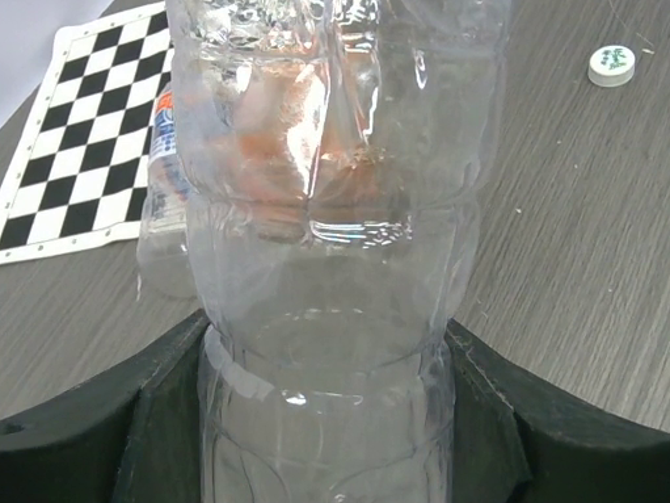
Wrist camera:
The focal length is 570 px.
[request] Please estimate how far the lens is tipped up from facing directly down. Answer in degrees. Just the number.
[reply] 35
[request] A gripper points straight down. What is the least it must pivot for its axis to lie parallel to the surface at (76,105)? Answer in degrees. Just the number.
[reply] 90
